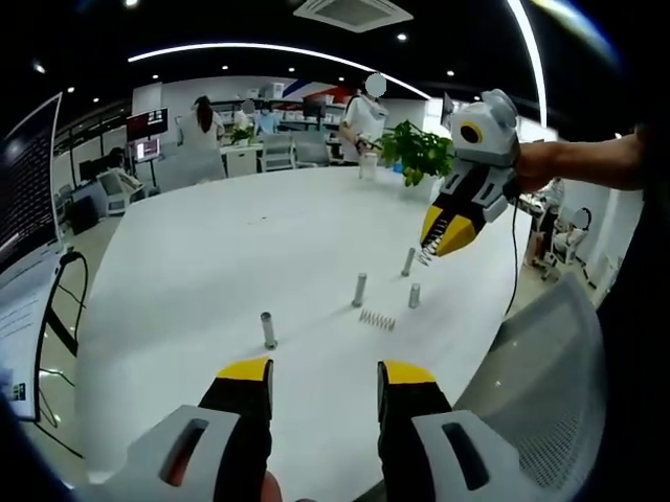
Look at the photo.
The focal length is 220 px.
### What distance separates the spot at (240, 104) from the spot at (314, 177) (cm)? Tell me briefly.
Taking depth into account, the spot at (240, 104) and the spot at (314, 177) are 506.2cm apart.

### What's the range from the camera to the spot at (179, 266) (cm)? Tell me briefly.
From the viewpoint of this photo, the spot at (179, 266) is 37.8cm away.

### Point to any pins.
(358, 290)

